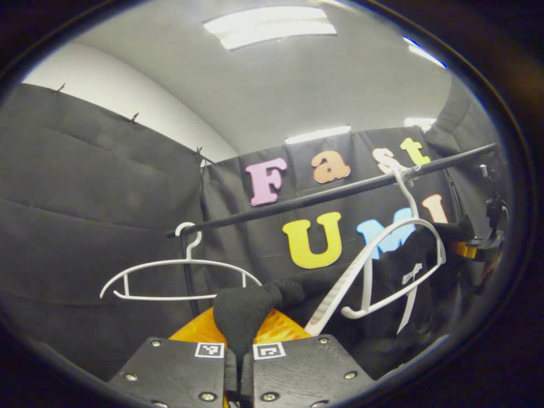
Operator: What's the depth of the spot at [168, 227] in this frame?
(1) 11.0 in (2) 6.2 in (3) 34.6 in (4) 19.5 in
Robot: 3
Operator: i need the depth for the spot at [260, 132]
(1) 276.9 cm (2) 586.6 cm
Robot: 1
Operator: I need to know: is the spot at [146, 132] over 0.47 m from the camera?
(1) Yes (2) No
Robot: 1
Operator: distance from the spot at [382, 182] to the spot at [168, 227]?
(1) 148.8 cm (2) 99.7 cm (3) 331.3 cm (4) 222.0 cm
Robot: 2
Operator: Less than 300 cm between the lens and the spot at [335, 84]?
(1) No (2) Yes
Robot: 2
